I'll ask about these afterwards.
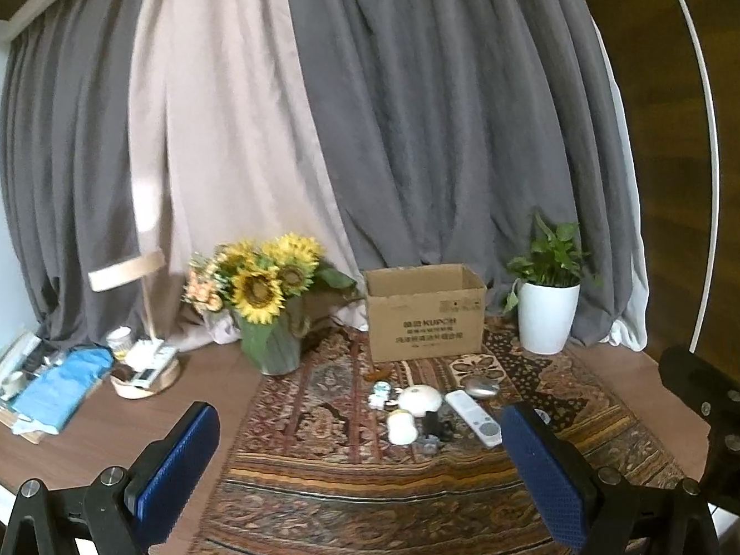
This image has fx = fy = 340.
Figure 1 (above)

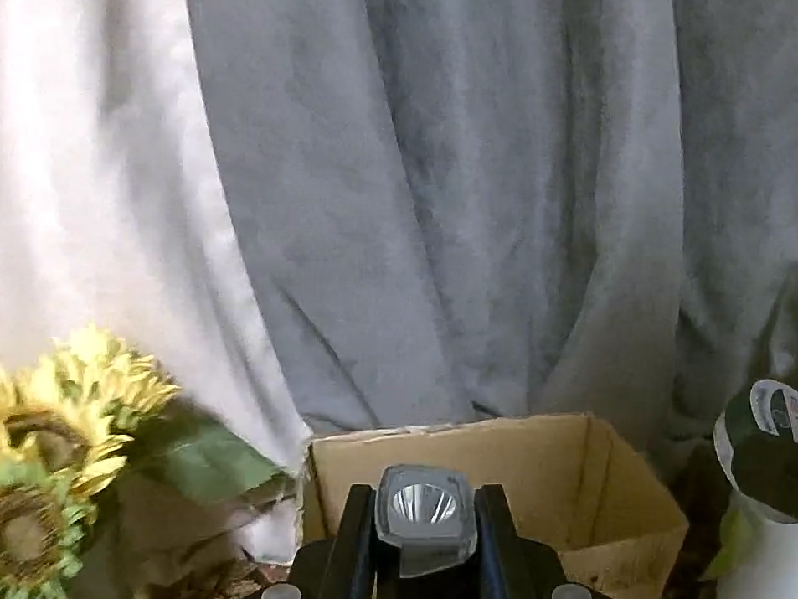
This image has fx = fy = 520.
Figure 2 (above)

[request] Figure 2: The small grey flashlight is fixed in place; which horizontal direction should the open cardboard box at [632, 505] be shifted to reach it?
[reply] left
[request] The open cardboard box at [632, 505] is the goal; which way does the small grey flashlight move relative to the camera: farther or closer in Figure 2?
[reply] farther
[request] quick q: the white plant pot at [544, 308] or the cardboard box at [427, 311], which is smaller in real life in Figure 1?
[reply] the white plant pot
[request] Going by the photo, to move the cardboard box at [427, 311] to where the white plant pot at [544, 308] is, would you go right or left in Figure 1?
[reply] right
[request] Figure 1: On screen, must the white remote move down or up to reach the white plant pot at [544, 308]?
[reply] up
